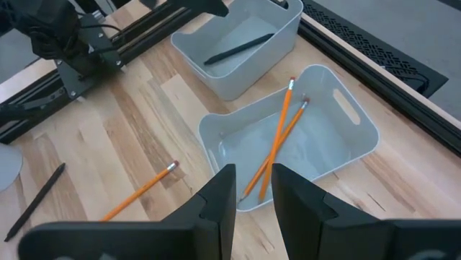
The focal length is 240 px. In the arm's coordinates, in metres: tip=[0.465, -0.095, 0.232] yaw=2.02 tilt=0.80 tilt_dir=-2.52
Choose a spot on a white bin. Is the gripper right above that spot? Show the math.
White bin: pixel (256, 18)
Going straight down, the gripper lands at: (270, 216)
Error right in the image ≈ -0.001 m
Error up in the image ≈ 0.381 m
Image right, in the arm's axes = (cos(yaw), sin(yaw)) = (cos(2.02), sin(2.02)) = (-0.434, 0.901)
Image up, in the arm's axes = (-sin(yaw), cos(yaw)) = (-0.901, -0.434)
Move = error right * image right + error up * image up = -0.001 * (-0.434, 0.901) + 0.381 * (-0.901, -0.434) = (-0.343, -0.166) m
Target = tip + move = (0.465, -0.095) + (-0.343, -0.166) = (0.122, -0.261) m
Distance to move = sqrt((-0.343)^2 + (-0.166)^2) = 0.381 m
Lined up (within 0.02 m)? 0.381 >= 0.02, so no
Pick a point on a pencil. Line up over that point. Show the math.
Pencil: pixel (175, 165)
Going straight down, the gripper lands at: (270, 216)
Error right in the image ≈ -0.148 m
Error up in the image ≈ 0.080 m
Image right, in the arm's axes = (cos(yaw), sin(yaw)) = (cos(2.02), sin(2.02)) = (-0.434, 0.901)
Image up, in the arm's axes = (-sin(yaw), cos(yaw)) = (-0.901, -0.434)
Move = error right * image right + error up * image up = -0.148 * (-0.434, 0.901) + 0.080 * (-0.901, -0.434) = (-0.008, -0.168) m
Target = tip + move = (0.465, -0.095) + (-0.008, -0.168) = (0.457, -0.263) m
Distance to move = sqrt((-0.008)^2 + (-0.168)^2) = 0.168 m
Lined up before moving (within 0.02 m)? 0.168 >= 0.02, so no
